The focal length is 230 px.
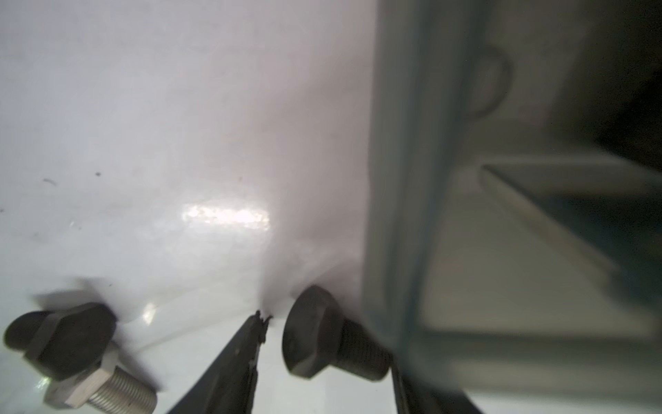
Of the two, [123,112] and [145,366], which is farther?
[145,366]

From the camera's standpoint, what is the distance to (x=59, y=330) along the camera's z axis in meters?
0.090

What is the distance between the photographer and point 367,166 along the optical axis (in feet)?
0.221

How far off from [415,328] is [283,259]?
58 mm

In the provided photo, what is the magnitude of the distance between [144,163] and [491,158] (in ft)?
0.330

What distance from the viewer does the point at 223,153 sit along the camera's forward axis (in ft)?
0.227

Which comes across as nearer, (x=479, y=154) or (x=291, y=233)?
(x=479, y=154)

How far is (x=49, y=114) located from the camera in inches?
2.68

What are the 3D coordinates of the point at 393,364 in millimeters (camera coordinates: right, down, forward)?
(27, 60, 89)

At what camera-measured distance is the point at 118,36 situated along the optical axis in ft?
0.189

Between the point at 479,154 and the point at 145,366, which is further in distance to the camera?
the point at 145,366

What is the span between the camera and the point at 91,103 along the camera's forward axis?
0.065m

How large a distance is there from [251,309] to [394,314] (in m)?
0.060

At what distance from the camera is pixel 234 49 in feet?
0.187

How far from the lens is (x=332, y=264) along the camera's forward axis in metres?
0.085

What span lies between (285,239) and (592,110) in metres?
0.087

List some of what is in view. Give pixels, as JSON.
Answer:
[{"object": "black screw", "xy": [322, 341]}]

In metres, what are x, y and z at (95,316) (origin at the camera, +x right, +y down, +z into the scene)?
(-0.098, 0.049, 0.100)
